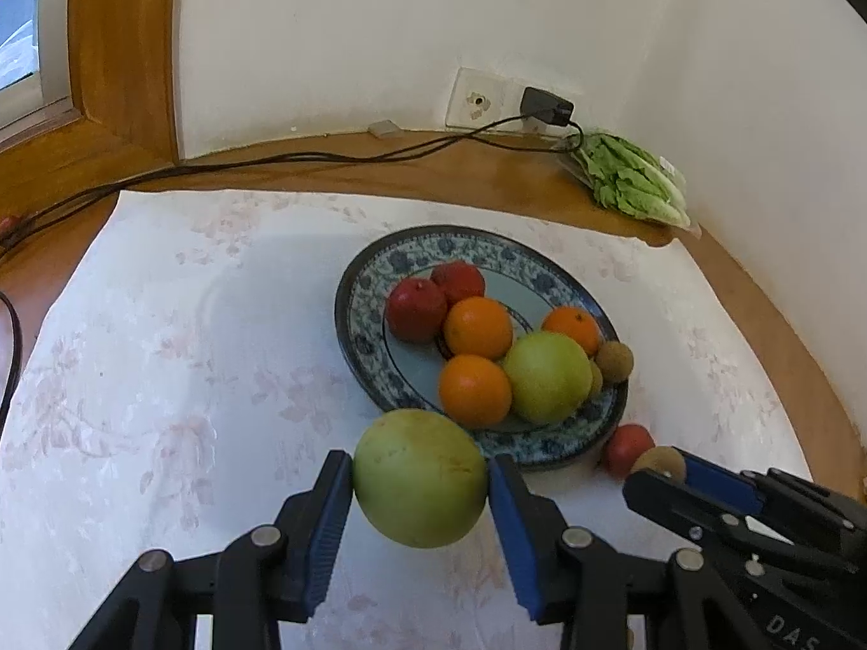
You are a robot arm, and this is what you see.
Query: Looking at this photo, what's the depth of the patterned plate at (399, 373)?
Result: 19.4 centimetres.
Query: The large green fruit at (417, 468) is how far from the kiwi at (615, 359)?
Result: 14.9 centimetres.
Query: I'm curious how wide the large green fruit at (417, 468) is.
Result: 4.1 centimetres.
Query: Give the depth of the kiwi at (615, 359) relative to the camera.
Result: 20.0 centimetres.
